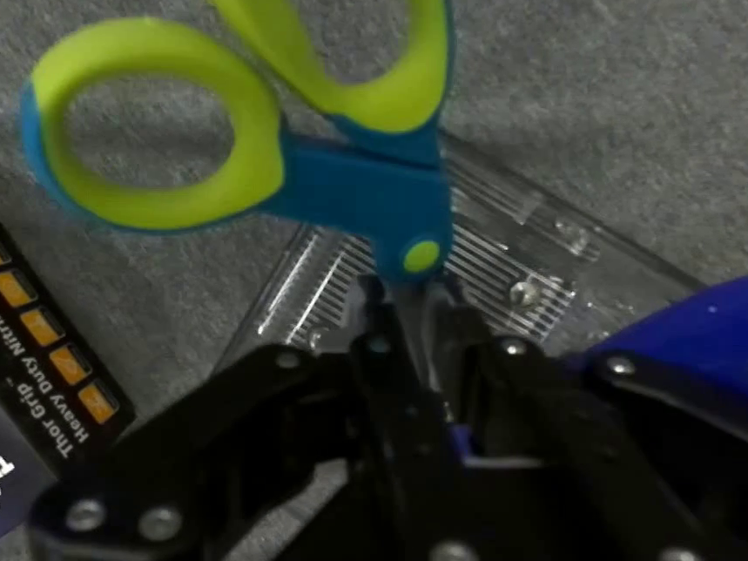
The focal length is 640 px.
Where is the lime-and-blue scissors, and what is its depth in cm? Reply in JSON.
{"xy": [364, 187], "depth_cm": 12.4}
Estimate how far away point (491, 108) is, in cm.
21.6
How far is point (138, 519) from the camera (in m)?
0.083
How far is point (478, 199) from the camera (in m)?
0.219
